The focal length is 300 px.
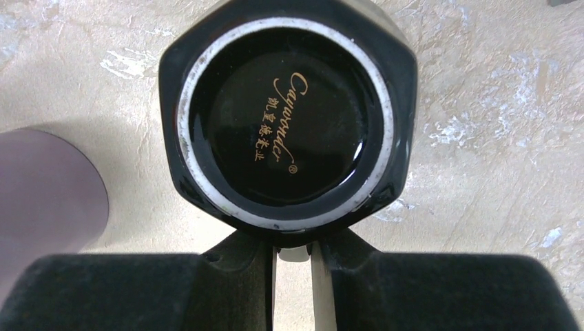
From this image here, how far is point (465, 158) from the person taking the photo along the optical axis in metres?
0.178

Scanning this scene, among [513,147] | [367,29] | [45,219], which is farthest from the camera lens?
[513,147]

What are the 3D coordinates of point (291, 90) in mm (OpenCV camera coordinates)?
(-2, -22, 83)

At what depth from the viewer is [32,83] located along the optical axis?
0.575 ft

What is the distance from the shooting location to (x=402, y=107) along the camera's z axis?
80 millimetres

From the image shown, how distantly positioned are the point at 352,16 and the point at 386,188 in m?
0.046

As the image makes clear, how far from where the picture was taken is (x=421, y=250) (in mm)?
198

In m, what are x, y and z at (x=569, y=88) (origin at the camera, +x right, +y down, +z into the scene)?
(0.150, -0.045, 0.163)

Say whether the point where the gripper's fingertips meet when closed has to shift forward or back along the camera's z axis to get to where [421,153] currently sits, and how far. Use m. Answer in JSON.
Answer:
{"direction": "forward", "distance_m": 0.028}

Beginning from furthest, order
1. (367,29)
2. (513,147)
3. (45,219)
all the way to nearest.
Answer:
(513,147) → (45,219) → (367,29)

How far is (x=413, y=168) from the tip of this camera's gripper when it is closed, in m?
0.080

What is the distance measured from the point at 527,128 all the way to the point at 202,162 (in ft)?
0.599

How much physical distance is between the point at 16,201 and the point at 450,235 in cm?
24.1

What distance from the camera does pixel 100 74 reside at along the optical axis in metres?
0.172

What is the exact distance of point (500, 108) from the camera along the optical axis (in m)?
0.168

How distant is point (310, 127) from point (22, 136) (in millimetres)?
187

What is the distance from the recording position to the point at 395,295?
0.032m

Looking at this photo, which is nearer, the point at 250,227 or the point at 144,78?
the point at 250,227

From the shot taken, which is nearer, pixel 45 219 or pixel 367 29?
pixel 367 29

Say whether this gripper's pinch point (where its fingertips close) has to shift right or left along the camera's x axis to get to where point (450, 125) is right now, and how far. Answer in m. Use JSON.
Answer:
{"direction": "right", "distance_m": 0.090}

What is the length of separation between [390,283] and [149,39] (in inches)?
7.20

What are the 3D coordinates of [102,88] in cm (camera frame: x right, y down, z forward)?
(-11.5, -4.8, 17.5)

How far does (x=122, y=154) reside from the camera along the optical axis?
0.613 feet

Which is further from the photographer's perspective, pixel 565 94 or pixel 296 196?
pixel 565 94

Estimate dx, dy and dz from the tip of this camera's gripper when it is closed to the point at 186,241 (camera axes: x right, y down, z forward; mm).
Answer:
(-75, 33, 54)

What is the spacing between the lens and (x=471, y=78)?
16.4 centimetres

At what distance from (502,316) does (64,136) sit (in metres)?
0.230
